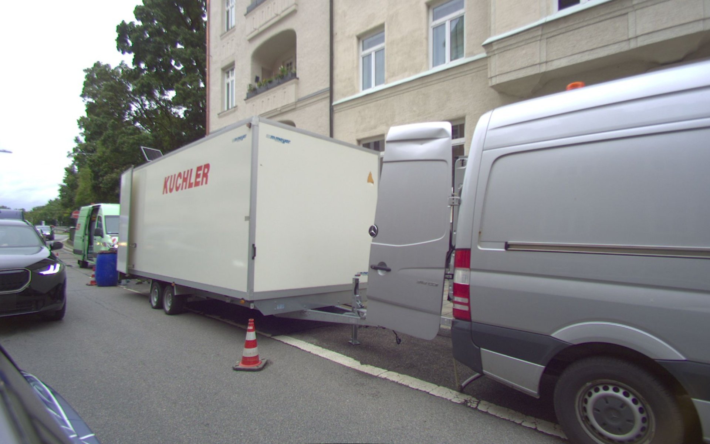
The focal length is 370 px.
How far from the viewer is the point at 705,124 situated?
2189mm

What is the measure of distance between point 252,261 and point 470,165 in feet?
9.22

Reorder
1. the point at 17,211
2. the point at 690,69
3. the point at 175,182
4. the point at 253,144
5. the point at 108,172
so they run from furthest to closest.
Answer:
1. the point at 108,172
2. the point at 17,211
3. the point at 175,182
4. the point at 253,144
5. the point at 690,69

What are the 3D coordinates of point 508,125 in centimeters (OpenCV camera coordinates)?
(129, -75, 300)

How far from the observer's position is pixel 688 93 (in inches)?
89.6

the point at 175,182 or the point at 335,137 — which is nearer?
the point at 335,137

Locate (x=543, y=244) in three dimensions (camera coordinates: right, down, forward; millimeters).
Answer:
(1403, 166, 2668)

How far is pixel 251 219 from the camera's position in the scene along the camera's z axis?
4.56 meters

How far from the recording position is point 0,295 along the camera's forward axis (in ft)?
16.9

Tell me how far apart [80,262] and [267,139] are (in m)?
14.7

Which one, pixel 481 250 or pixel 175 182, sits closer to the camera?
pixel 481 250

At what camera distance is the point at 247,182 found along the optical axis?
15.4 ft

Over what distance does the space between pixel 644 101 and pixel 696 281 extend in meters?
1.12

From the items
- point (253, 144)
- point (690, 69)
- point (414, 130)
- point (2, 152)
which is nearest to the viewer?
point (690, 69)

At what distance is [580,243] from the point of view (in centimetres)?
250

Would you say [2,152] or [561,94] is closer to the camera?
[561,94]

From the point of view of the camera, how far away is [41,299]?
18.0 ft

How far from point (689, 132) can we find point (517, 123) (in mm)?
1029

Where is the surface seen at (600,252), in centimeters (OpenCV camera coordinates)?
(164, 20, 240)

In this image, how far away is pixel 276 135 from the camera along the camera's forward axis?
191 inches

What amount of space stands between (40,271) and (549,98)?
7.11m

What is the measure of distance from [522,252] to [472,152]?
928 mm

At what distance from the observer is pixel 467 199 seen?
3101mm
